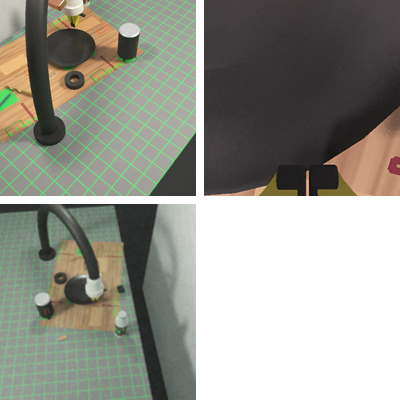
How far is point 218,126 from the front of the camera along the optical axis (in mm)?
168

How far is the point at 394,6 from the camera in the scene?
6.04 inches

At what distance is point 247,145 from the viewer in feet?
0.544

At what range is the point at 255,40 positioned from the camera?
0.168 m

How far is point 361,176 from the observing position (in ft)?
0.613

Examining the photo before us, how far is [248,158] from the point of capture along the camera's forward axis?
165mm

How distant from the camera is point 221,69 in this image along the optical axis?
0.562 feet

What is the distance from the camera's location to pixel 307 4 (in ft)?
0.539
